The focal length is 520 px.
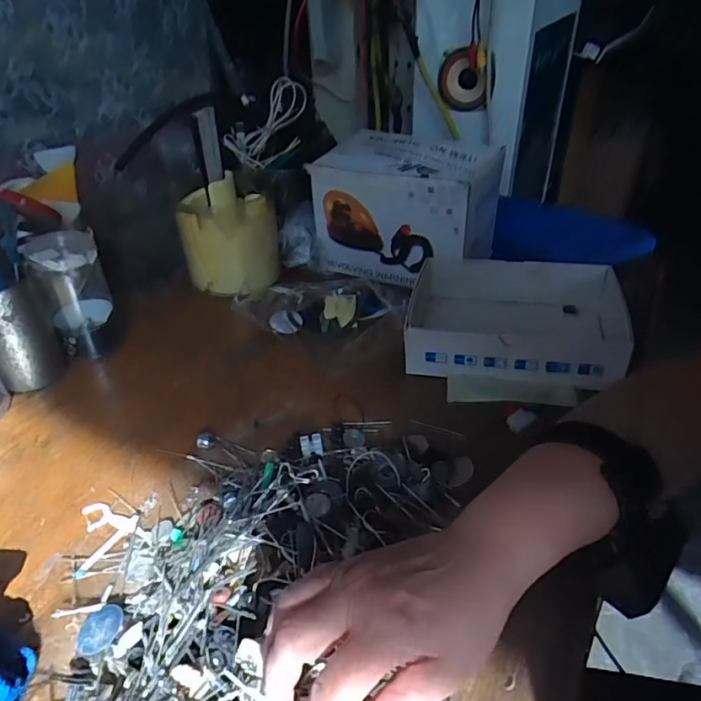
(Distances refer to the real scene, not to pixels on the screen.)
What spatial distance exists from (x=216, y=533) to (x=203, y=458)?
98 millimetres

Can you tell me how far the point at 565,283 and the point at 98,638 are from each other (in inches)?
21.34

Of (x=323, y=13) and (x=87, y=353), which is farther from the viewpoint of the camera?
(x=323, y=13)

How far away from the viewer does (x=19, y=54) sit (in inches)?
23.37

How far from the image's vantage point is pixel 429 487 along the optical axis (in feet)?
1.303

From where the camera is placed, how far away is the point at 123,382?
1.792ft

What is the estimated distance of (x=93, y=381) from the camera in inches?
21.38

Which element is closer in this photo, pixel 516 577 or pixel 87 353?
pixel 516 577

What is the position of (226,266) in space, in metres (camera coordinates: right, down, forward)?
(-0.152, -0.103, 0.637)

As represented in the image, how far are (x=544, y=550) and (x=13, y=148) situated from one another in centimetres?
69.3

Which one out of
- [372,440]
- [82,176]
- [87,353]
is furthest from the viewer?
[82,176]

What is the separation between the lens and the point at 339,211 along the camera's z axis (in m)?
0.635

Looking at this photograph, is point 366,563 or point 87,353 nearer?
point 366,563

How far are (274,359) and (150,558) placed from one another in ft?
0.729

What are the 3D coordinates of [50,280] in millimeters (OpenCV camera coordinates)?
(-298, -70, 515)

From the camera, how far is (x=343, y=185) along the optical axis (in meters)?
0.606

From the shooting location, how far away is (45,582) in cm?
36.1

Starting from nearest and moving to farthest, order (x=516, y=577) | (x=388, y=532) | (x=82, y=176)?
(x=516, y=577) → (x=388, y=532) → (x=82, y=176)

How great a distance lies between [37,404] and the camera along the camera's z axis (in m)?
0.512

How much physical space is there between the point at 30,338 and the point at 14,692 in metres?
0.320

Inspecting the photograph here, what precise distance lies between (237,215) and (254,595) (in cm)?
43.3

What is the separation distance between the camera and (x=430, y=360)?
0.510m

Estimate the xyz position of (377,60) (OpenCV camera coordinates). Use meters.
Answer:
(0.037, -0.390, 0.697)
